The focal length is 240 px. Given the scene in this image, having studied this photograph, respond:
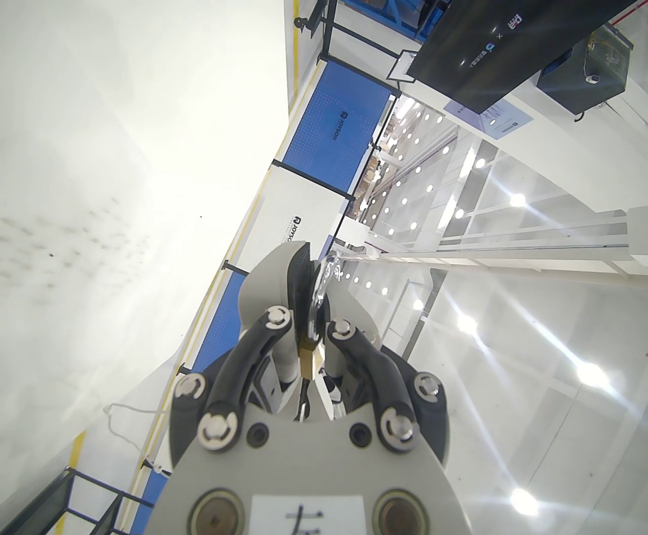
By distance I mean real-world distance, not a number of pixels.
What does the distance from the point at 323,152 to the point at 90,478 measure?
3786 millimetres

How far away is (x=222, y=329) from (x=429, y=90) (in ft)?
12.927

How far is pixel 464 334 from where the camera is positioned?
13.804 ft

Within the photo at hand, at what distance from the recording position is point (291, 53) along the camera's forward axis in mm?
2139

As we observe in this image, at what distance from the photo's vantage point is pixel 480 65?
173.4 cm

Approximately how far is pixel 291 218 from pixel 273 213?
240 mm

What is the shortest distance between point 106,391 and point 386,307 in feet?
19.176

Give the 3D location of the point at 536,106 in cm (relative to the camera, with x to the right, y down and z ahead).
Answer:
(236.0, -172.3, 235.8)

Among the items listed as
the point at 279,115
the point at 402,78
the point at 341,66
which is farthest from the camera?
the point at 341,66

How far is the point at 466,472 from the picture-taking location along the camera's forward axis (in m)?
3.675

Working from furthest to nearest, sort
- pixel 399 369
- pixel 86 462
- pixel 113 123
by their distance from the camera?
pixel 86 462
pixel 113 123
pixel 399 369

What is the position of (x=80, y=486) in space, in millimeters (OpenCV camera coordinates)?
(-1879, 1744, 1686)

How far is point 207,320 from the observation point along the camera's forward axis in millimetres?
3143

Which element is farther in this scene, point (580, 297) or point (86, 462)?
point (580, 297)

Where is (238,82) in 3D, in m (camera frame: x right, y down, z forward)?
(-0.086, -0.210, 0.265)

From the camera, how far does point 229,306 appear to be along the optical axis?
3.162 metres

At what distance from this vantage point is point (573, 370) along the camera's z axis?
3.166 m

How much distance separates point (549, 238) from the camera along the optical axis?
3458 mm

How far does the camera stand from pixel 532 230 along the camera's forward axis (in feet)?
11.726

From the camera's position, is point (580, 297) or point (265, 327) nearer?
point (265, 327)

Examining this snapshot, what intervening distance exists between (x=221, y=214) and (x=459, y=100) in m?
2.727

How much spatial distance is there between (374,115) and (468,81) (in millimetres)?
1334

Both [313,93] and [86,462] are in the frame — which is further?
[313,93]
